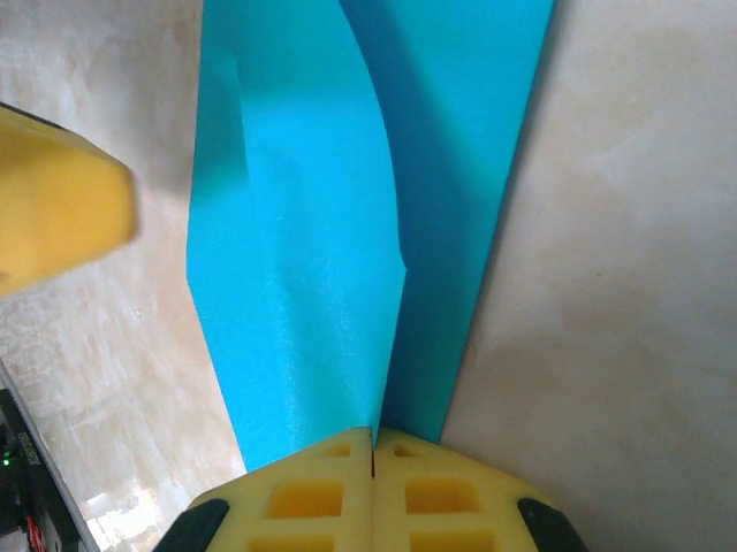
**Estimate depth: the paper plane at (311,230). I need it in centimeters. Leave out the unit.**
9.2

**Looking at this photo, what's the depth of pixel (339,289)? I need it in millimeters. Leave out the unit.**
90

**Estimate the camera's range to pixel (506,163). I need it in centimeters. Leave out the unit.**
6.7

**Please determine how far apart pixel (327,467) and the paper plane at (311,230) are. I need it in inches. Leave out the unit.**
1.8

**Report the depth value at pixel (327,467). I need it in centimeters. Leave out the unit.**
7.4

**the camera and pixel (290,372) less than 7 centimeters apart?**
no

